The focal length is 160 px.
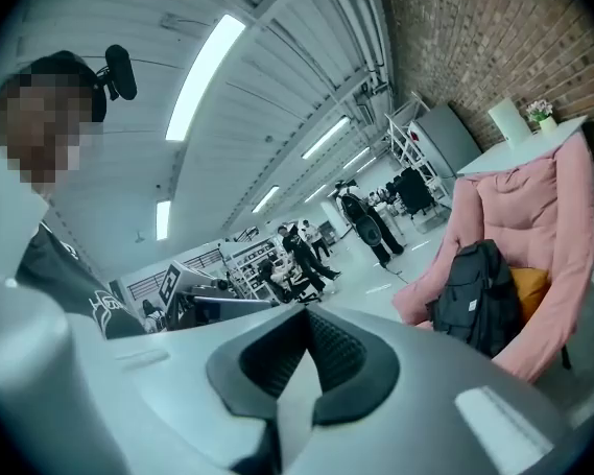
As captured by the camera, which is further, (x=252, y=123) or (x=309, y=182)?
(x=309, y=182)

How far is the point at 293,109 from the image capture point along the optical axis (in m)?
2.104

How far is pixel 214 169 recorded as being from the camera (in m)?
2.393

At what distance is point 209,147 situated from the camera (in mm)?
1918

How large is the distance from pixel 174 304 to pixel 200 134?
230.3cm

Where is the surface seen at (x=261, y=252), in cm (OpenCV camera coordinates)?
(-115.1, 48.0, 507.2)

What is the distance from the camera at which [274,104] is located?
1.839 m

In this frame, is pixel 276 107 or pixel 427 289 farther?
pixel 276 107

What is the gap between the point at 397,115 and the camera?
182.2cm

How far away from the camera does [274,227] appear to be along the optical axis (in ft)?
14.968

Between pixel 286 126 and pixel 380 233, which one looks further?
pixel 286 126

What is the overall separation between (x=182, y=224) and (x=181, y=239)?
2.157 ft

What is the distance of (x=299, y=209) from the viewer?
4.409m

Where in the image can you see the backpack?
[473, 292]

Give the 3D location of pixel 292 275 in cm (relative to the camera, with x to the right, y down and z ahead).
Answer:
(-7.3, 63.6, 264.0)

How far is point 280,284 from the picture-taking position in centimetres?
260.5

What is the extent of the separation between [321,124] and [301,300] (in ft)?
10.779

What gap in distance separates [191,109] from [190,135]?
0.555 metres
